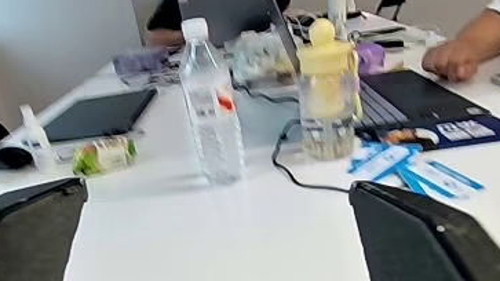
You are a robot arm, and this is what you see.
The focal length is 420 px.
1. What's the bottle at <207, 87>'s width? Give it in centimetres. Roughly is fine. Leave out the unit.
6
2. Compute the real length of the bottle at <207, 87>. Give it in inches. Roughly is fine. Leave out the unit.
9
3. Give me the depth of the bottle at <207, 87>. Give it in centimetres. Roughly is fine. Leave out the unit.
56
